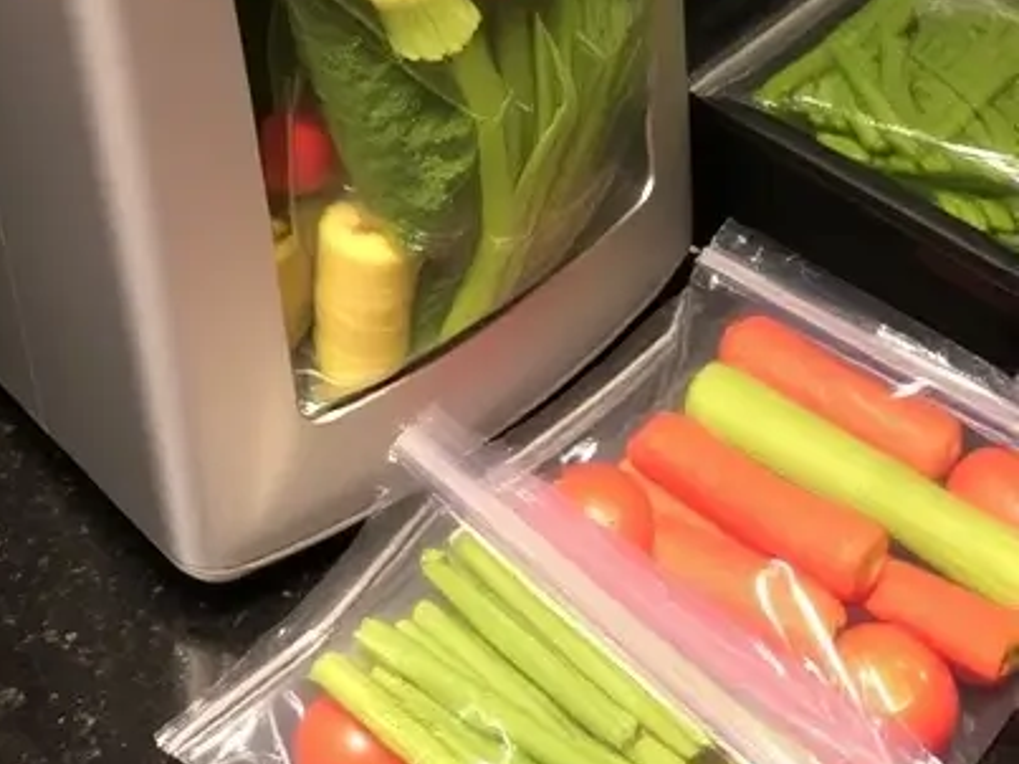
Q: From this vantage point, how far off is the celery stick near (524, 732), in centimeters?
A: 93.1 cm
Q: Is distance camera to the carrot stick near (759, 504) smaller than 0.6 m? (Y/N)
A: N
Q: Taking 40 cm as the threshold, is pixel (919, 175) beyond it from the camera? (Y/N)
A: Y
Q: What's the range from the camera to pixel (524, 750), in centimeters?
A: 93.1 cm
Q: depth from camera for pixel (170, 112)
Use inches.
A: 35.9 in
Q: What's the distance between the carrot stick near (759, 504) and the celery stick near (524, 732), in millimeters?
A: 124 mm
